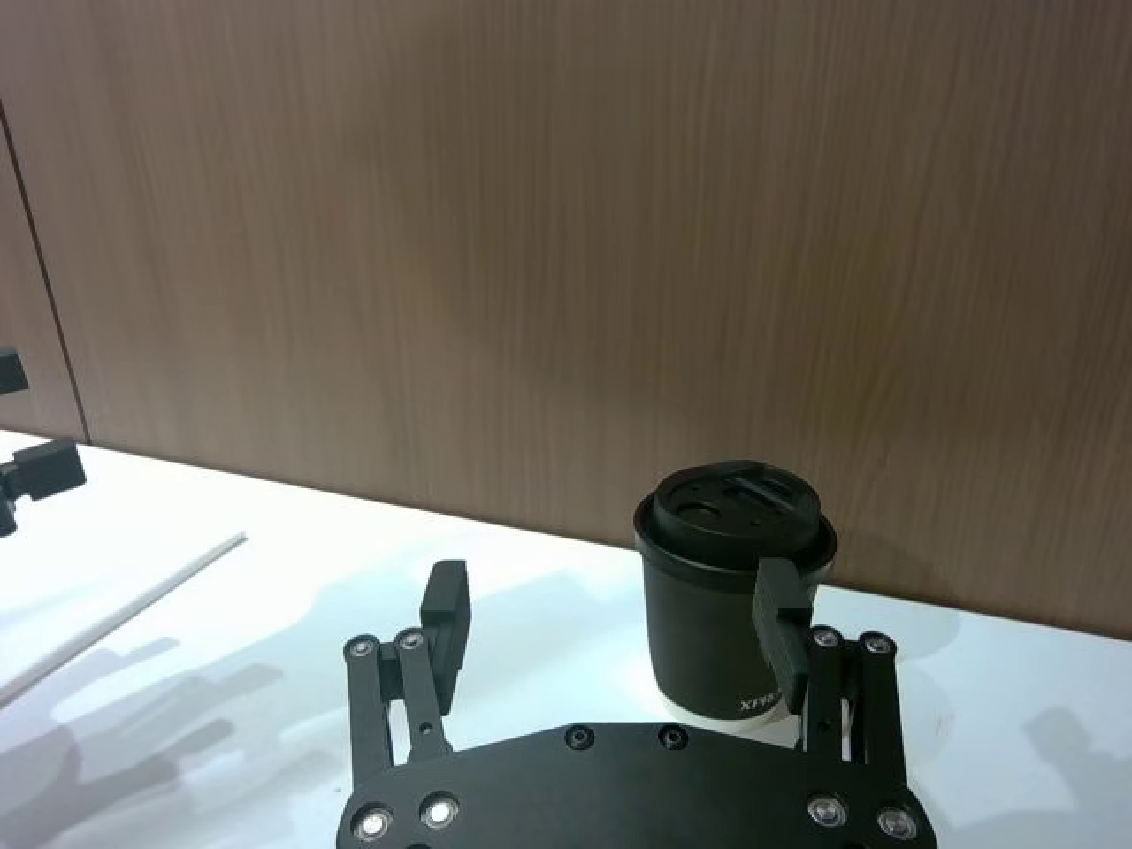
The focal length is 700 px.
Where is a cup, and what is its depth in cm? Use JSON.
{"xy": [717, 517], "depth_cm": 30.1}
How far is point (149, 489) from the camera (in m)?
0.548
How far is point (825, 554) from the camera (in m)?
0.289
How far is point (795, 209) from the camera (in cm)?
36.9
